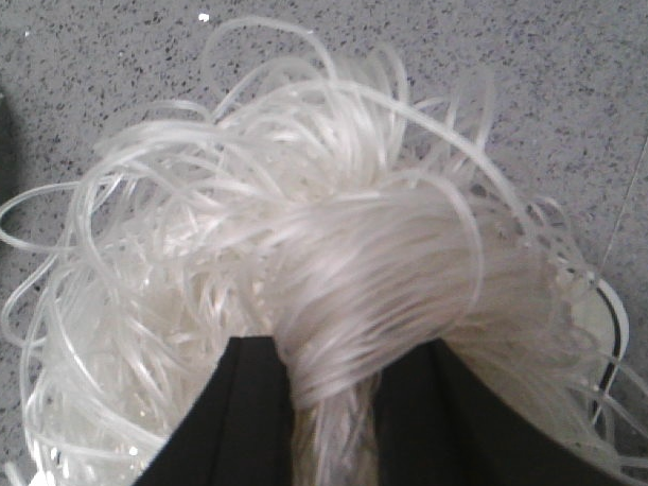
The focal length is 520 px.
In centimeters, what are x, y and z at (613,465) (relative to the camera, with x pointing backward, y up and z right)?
(-16.9, -7.0, 9.2)

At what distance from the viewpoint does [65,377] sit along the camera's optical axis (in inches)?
5.71

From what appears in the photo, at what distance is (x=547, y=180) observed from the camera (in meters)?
0.215

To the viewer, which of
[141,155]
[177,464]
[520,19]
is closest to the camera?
[177,464]

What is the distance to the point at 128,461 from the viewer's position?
13.9 centimetres

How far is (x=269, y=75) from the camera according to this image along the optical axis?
0.238 m

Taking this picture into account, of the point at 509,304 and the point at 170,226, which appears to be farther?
the point at 170,226

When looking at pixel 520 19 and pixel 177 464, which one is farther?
pixel 520 19

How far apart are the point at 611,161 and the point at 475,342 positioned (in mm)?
143

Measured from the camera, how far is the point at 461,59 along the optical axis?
23.5 cm

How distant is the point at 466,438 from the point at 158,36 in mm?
237

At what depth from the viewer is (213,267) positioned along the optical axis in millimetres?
133

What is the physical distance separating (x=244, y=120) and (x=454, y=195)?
6.2cm

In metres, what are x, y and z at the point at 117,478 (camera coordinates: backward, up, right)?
(-0.141, -0.062, -0.055)

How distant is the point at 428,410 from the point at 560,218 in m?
0.151

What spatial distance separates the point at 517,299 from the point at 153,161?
0.113 meters

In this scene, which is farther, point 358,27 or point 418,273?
point 358,27

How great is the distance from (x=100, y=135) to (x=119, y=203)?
0.041 metres

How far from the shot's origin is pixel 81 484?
0.145 metres

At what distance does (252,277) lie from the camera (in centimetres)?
12.5

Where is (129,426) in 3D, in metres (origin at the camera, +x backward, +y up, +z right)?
(-0.137, -0.047, -0.050)

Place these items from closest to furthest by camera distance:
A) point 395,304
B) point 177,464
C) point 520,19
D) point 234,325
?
point 177,464, point 395,304, point 234,325, point 520,19

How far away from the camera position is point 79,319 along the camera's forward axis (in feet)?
0.486
